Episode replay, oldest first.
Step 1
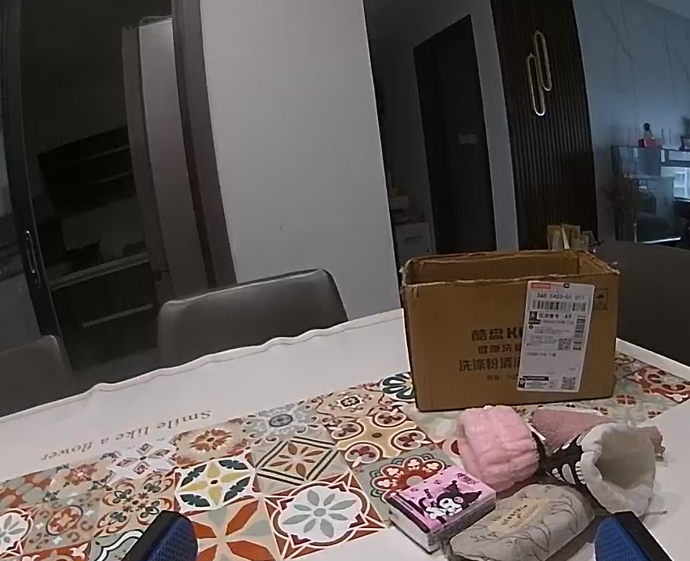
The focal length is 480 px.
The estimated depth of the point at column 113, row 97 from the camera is 326 cm.
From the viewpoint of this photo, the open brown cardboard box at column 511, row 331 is 49 cm away.
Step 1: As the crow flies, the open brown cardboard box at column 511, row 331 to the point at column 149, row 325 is 333 cm.
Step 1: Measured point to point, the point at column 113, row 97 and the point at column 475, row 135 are 269 cm apart.
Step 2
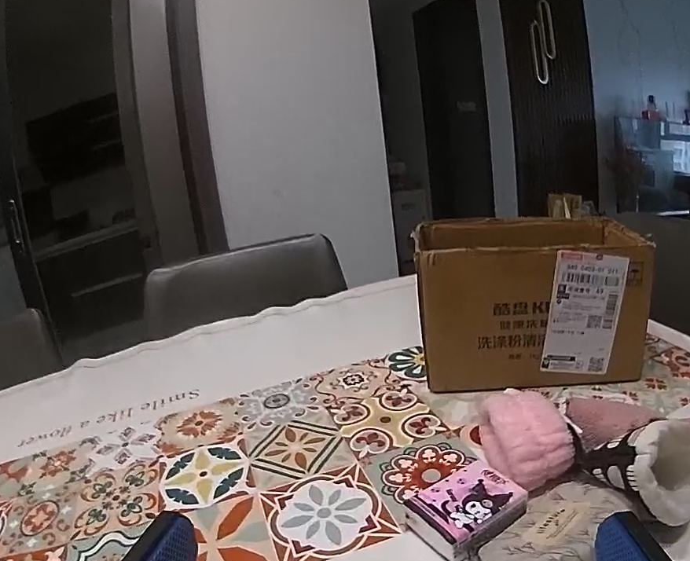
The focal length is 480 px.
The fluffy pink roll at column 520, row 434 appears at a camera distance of 31 cm.
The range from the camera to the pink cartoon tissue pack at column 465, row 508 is 28 cm.
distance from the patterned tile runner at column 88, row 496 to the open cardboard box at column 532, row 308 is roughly 47 cm
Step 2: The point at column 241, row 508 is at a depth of 35 cm.
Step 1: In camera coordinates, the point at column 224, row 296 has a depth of 93 cm.
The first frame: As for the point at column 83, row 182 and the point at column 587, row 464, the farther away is the point at column 83, row 182.
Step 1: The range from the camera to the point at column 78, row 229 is 343 cm.
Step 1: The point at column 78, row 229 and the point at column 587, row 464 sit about 394 cm from each other.
